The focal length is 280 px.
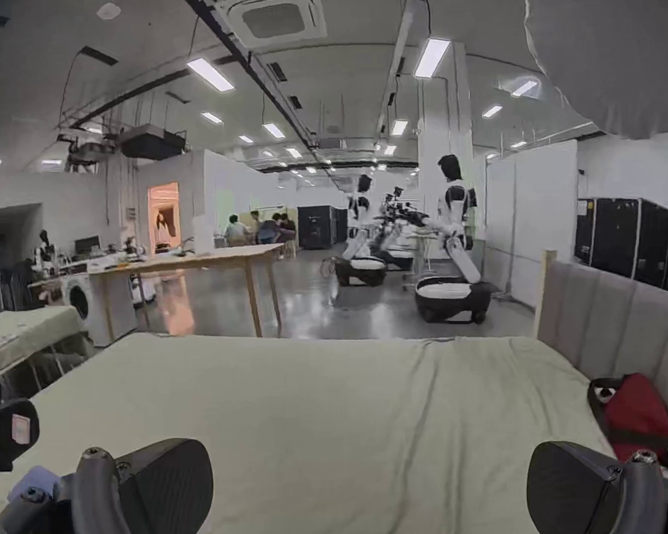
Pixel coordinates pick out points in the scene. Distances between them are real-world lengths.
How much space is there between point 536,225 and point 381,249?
115.63 inches

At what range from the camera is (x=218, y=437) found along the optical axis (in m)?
0.564

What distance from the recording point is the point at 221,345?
1127 millimetres

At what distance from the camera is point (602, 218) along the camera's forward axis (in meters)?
2.791

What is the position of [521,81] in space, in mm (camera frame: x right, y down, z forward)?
(4589, -5160, 5341)

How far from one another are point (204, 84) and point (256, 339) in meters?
8.190

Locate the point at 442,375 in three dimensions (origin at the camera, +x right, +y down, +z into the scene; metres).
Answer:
(0.340, 0.336, 0.793)

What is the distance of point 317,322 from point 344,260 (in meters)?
1.442

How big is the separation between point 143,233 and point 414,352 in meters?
8.300

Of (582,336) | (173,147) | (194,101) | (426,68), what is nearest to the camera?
(582,336)

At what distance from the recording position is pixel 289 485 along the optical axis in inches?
16.70

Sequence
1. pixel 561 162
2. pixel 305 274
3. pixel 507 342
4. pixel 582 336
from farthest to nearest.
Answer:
1. pixel 305 274
2. pixel 561 162
3. pixel 507 342
4. pixel 582 336

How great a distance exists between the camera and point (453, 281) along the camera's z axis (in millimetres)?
2561

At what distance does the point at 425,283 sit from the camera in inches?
104.99

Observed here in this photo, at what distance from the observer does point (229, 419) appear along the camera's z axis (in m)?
0.637

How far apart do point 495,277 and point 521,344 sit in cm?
280.0

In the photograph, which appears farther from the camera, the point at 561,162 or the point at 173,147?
the point at 173,147

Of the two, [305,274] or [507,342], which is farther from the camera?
[305,274]

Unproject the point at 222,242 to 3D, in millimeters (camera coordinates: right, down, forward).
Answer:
(-2869, -672, 6957)

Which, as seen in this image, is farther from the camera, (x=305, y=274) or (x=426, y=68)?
(x=305, y=274)

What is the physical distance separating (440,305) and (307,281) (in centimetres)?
272.5

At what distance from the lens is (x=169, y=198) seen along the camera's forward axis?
22.702 feet

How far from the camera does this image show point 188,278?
19.207 feet
